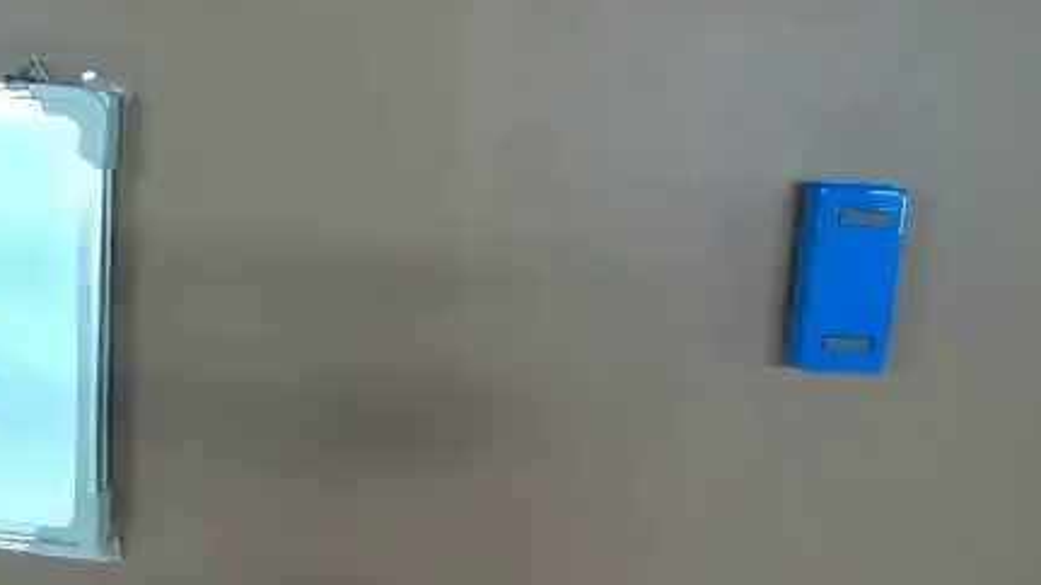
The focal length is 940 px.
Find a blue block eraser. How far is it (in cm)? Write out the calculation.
Position in the image: (853, 221)
Edge pixels: (839, 371), (855, 185)
Size in pixels = √((855 − 839)² + (371 − 185)²) = 187 px
Physical size ≈ 10.6 cm
Depth = focal length × physical size / size in pixels = 940 × 10.6 / 187 = 53.3 cm
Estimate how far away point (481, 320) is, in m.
0.57
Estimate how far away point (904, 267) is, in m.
0.56
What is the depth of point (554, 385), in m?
0.58
